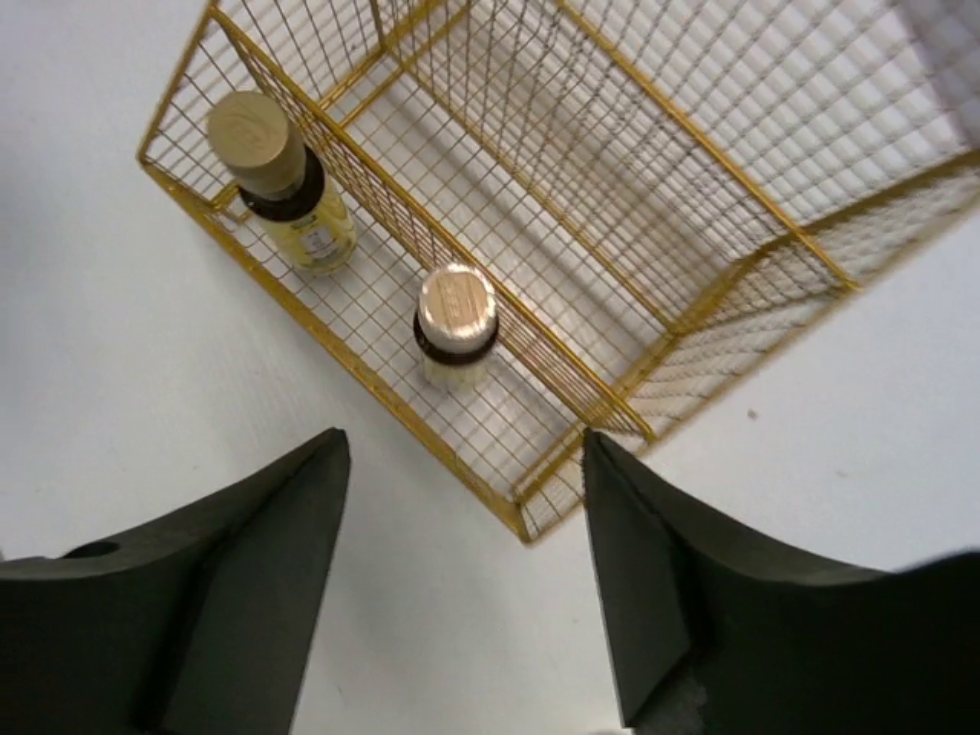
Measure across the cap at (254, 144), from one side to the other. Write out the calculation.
Real span ≈ 2.6 cm
Edge pixels: (227, 165), (289, 119)
Apparent span = √((289 − 227)² + (165 − 119)²) = 77 px
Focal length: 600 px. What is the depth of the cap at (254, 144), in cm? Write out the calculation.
Distance = focal length × real span ÷ apparent span = 600 × 2.6 ÷ 77 = 20.3 cm
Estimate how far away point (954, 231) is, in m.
0.412
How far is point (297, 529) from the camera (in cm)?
11.4
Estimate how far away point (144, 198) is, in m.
0.390
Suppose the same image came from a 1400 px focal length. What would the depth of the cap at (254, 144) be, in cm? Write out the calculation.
Distance = focal length × real span ÷ apparent span = 1400 × 2.6 ÷ 77 = 47.3 cm
